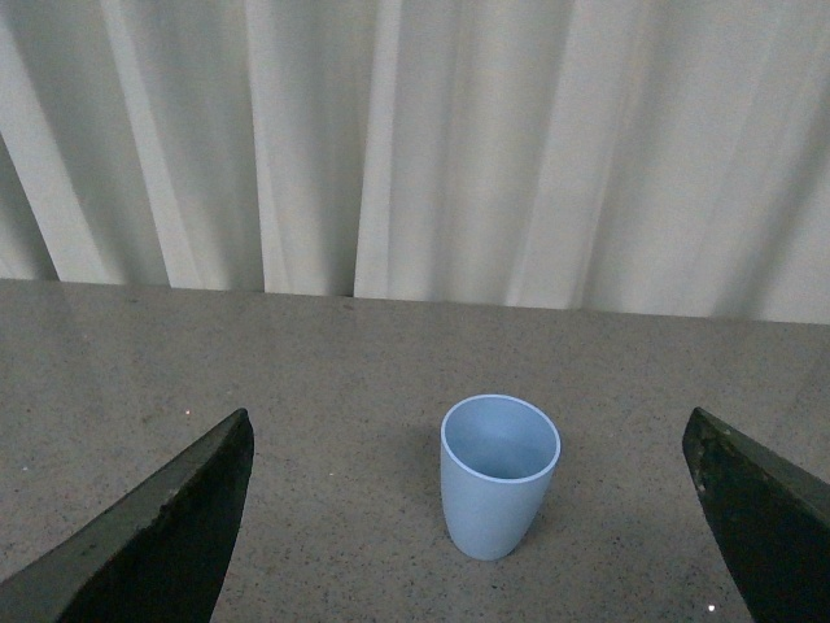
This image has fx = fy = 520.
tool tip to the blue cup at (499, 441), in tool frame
right: 57 mm, down: 209 mm, forward: 218 mm
